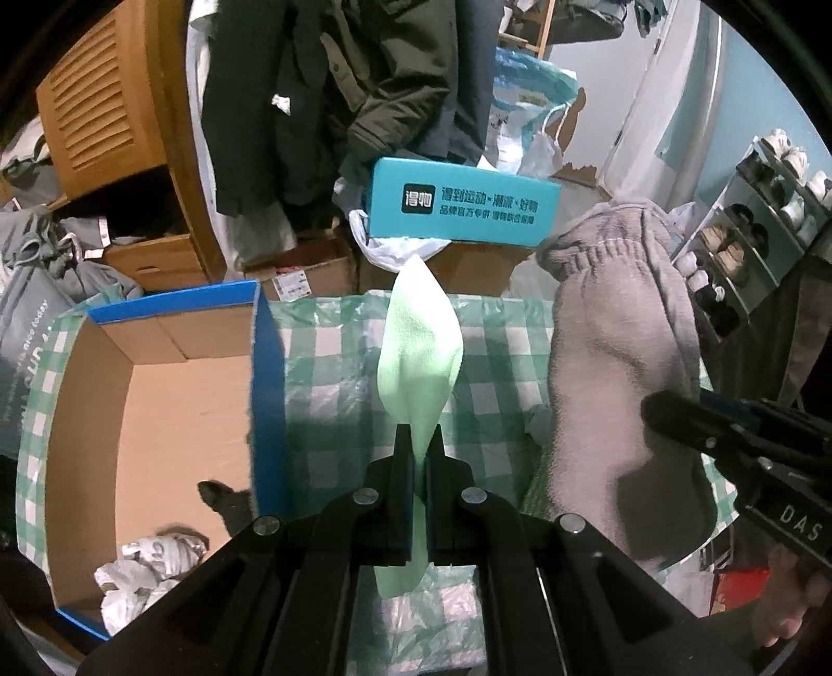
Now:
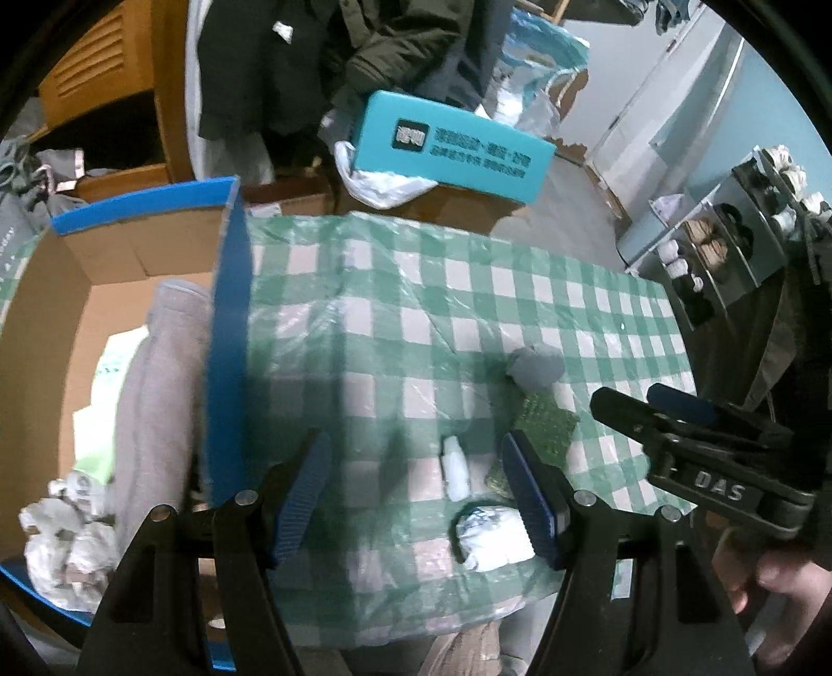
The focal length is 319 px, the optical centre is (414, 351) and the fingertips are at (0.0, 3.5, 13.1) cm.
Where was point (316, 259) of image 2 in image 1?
[341, 340]
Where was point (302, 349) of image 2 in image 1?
[334, 428]
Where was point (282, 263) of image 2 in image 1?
[310, 346]
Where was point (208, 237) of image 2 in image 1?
[239, 328]
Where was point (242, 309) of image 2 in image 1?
[278, 393]
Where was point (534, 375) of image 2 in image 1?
[550, 429]
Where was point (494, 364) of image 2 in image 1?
[512, 423]
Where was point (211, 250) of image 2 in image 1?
[244, 340]
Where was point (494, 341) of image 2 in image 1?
[511, 401]
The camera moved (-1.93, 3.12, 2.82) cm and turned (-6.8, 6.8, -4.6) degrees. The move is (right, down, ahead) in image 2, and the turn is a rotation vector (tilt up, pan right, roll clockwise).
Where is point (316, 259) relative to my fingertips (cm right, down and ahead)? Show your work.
In image 1: (341, 340)
Lens distortion: too large to triangulate
Depth by eye: about 29.0 cm
Right of the camera: about -9.4 cm
Down from the camera: about -8.9 cm
Offset = (right, down, depth) - fingertips = (-9.4, -8.9, 29.0) - (0.0, 3.5, 13.1) = (-9.4, -12.4, 15.9) cm
Between the fingers? no
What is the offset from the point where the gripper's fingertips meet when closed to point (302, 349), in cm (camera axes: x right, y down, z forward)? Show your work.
In image 1: (334, 428)
Lens distortion: too large to triangulate
Depth by eye: about 25.2 cm
Right of the camera: about -9.2 cm
Down from the camera: about -0.1 cm
Offset = (right, down, depth) - fingertips = (-9.2, -0.1, 25.2) - (0.0, 3.5, 13.1) = (-9.2, -3.6, 12.1) cm
Between the fingers? no
